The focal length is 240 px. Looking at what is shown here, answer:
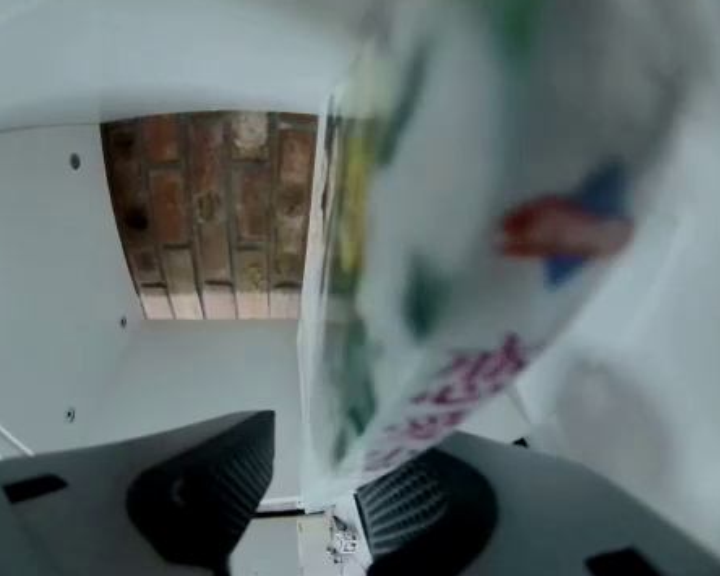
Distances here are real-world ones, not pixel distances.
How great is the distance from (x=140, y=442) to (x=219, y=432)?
0.086 ft

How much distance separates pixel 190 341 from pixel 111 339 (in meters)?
0.093

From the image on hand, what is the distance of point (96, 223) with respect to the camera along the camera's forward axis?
0.492 ft

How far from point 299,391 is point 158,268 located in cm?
29.7

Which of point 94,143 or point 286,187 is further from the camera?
point 286,187

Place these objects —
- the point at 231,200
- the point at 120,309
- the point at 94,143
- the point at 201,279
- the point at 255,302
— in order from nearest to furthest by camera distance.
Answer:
1. the point at 94,143
2. the point at 120,309
3. the point at 231,200
4. the point at 201,279
5. the point at 255,302

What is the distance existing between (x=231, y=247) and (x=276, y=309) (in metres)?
0.141

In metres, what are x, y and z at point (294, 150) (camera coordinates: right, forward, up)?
(-0.080, 0.290, 0.183)

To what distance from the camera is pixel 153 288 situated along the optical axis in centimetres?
31.3

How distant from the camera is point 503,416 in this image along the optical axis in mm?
263

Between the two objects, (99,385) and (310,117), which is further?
(310,117)

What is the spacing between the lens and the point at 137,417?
151 millimetres

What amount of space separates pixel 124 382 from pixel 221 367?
0.110 m

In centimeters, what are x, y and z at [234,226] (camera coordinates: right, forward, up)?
(-17.8, 31.5, 9.1)

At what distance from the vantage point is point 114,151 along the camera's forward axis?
0.638ft

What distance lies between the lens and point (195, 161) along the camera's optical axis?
249mm

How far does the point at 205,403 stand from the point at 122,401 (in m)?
0.089

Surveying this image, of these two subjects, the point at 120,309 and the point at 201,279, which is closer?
the point at 120,309

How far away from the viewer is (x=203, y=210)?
0.286 m

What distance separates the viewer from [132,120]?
187 mm

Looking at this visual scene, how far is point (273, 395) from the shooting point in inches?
8.77

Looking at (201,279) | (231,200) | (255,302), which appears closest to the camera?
(231,200)

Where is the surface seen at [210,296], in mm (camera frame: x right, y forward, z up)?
(-250, 360, -13)
